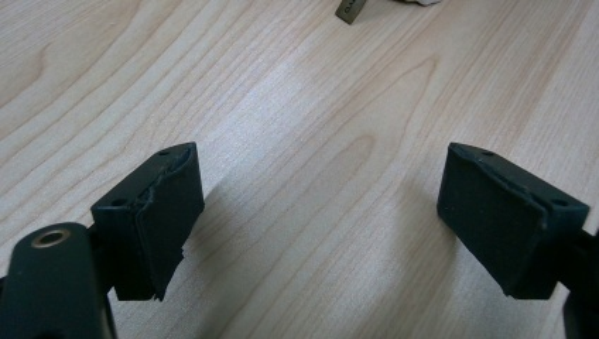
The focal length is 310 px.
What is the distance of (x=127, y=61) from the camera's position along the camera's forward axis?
0.416 ft

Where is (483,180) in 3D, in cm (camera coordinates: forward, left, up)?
(6.9, -4.1, -0.2)

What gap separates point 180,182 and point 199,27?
0.09 meters

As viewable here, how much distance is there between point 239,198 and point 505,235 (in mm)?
74

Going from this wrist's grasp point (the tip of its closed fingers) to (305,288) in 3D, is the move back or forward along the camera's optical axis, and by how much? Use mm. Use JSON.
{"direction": "back", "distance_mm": 20}

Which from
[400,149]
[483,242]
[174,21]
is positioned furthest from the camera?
[174,21]

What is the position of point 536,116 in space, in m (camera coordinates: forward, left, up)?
(0.117, -0.091, 0.021)

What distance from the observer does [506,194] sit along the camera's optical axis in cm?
6.2

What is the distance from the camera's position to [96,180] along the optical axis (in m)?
0.10

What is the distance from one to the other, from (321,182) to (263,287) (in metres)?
0.04

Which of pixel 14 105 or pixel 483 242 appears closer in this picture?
pixel 483 242

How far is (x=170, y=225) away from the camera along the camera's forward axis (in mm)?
71

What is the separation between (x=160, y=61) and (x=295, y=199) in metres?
0.08

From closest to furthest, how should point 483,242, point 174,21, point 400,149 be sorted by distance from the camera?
point 483,242, point 400,149, point 174,21

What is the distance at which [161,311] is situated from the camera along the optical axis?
8.9 cm

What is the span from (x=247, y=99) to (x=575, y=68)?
136 millimetres

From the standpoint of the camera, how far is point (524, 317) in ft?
0.29

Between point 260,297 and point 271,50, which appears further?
point 271,50

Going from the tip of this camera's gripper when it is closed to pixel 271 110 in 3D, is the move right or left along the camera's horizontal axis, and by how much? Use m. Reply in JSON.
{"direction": "left", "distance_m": 0.020}

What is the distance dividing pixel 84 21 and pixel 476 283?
0.19 m

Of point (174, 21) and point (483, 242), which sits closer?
point (483, 242)

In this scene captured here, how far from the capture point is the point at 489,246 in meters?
0.07

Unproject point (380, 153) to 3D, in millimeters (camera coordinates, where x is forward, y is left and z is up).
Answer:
(110, -29, 6)

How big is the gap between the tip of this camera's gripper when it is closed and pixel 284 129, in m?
0.02

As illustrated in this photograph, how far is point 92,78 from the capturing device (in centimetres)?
12.3

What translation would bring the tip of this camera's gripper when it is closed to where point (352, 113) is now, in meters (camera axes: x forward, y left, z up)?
(0.005, -0.010, 0.023)

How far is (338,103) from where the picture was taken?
11.9 centimetres
